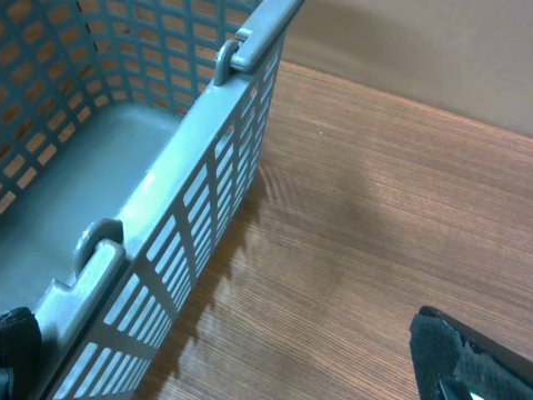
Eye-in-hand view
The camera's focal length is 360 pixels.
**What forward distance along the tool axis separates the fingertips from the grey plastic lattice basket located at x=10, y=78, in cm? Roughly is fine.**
29 cm

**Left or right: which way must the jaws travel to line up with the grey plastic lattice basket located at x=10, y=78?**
left

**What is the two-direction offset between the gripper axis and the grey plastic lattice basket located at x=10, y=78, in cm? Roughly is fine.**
21 cm to the left, 3 cm up

